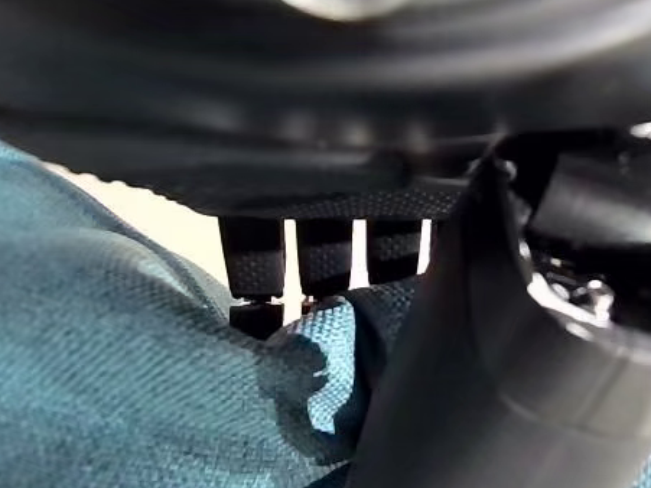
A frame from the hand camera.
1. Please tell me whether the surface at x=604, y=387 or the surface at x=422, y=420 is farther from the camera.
The surface at x=422, y=420
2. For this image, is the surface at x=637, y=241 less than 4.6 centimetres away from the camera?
No
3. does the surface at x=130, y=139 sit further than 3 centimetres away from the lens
Yes
